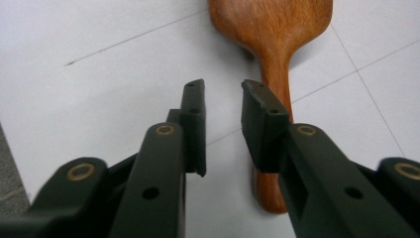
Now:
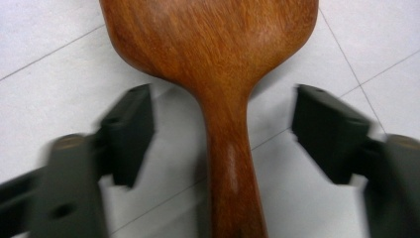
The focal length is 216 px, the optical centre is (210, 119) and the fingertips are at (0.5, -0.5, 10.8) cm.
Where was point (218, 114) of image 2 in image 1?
[273, 65]
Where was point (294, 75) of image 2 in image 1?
[314, 60]
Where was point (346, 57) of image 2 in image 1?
[347, 51]
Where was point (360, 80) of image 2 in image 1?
[356, 67]
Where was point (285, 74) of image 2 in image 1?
[308, 58]
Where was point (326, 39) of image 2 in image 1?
[333, 39]
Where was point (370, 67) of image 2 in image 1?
[363, 60]
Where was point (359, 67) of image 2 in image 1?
[356, 59]
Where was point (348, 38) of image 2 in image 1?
[348, 39]
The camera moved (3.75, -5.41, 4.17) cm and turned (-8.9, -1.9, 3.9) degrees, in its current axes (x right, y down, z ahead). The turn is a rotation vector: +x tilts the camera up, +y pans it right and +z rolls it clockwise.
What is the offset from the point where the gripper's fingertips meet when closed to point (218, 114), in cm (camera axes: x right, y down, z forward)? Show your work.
Match in image 1: (273, 65)
Lens distortion: small
With the camera's turn undone = (273, 65) rotated by (8.9, 1.9, -3.9) degrees = (279, 22)
Shift in y = 22 − 114 = -92 px
Pixels from centre = 22 − 119 = -97 px
Depth = (focal length × move down − pixels from centre × move ahead) ÷ shift = (216 × (-5.41) − (-97) × 4.17) ÷ (-92) = (-1168.56 − (-404.49)) ÷ (-92) = -764.07 ÷ (-92) = 8.3 cm
Right of the camera = (x − centre x) × depth ÷ focal length = (218 − 210) × 8.3 ÷ 216 = 0.3 cm
Down from the camera = (y − centre y) × depth ÷ focal length = (114 − 119) × 8.3 ÷ 216 = -0.2 cm
From the fingertips = (right, down, depth) − fingertips = (0.3, -0.2, 8.3) − (0.5, -0.5, 10.8) = (-0.2, 0.3, -2.5) cm
Is that point where the fingertips would close? yes
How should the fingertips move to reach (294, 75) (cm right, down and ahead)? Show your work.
Match in image 1: (314, 60)
Lens distortion: small
With the camera's turn undone = (314, 60) rotated by (8.9, 1.9, -3.9) degrees = (324, 13)
Shift in y = 13 − 75 = -62 px
Pixels from centre = 13 − 119 = -106 px
Depth = (focal length × move down − pixels from centre × move ahead) ÷ shift = (216 × (-5.41) − (-106) × 4.17) ÷ (-62) = (-1168.56 − (-442.02)) ÷ (-62) = -726.54 ÷ (-62) = 11.7 cm
Right of the camera = (x − centre x) × depth ÷ focal length = (294 − 210) × 11.7 ÷ 216 = 4.5 cm
Down from the camera = (y − centre y) × depth ÷ focal length = (75 − 119) × 11.7 ÷ 216 = -2.4 cm
From the fingertips = (right, down, depth) − fingertips = (4.5, -2.4, 11.7) − (0.5, -0.5, 10.8) = (4.0, -1.9, 0.9) cm
Is that point where the fingertips would close? maybe
